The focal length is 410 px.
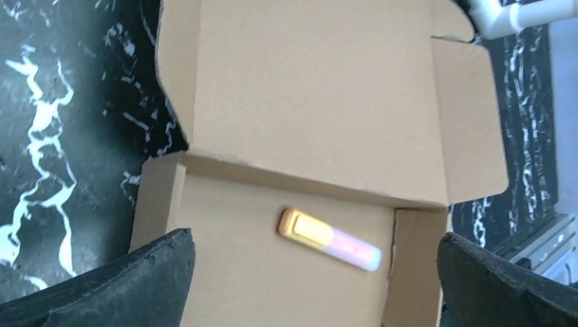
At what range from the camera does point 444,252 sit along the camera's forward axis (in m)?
0.14

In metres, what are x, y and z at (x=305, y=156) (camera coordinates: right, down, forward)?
(0.011, -0.004, 0.274)

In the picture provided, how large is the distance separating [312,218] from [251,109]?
114 millimetres

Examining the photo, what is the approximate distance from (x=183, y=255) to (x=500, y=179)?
32.4cm

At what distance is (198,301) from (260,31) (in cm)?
19.0

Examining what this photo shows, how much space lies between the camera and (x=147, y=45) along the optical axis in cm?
27.2

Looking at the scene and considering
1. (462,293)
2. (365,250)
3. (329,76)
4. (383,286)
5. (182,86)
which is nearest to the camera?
(462,293)

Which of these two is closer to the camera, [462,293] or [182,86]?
[462,293]

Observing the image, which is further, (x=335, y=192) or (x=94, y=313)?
(x=335, y=192)

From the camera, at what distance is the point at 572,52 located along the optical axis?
650 millimetres

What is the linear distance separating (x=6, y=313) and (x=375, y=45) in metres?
0.33

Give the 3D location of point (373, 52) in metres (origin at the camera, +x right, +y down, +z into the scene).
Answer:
(0.072, -0.094, 0.350)

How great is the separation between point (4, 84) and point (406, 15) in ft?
1.08

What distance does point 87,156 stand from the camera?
0.821ft

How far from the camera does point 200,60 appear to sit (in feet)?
0.80

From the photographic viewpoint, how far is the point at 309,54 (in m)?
0.30

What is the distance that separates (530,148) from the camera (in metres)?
0.60

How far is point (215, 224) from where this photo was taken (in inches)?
11.71

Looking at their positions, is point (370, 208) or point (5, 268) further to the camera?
point (370, 208)

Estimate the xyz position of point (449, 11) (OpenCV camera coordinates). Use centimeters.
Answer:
(17.4, -16.4, 44.0)

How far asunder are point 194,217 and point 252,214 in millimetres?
47

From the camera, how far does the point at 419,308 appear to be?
0.37 metres

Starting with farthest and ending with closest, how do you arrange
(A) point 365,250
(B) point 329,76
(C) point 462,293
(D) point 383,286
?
1. (D) point 383,286
2. (A) point 365,250
3. (B) point 329,76
4. (C) point 462,293
